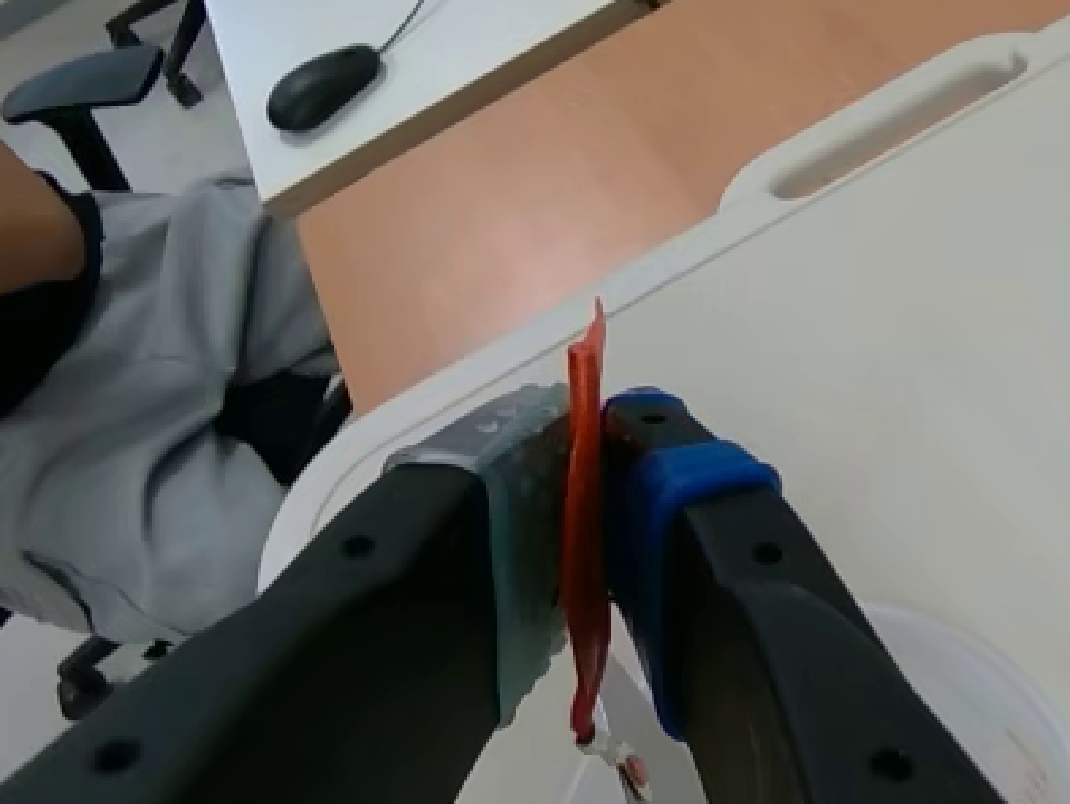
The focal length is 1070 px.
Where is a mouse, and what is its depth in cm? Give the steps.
Position in the image: (310, 96)
Endpoints: (270, 121), (376, 50)
Apparent span = sqrt((376 - 270)^2 + (121 - 50)^2) = 128 px
Physical span ≈ 10.6 cm
Distance from the camera = focal length * physical span / apparent span = 1070 * 10.6 / 128 = 88.6 cm
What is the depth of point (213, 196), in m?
1.077
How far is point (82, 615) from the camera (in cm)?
96.0
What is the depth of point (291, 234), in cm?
108.6
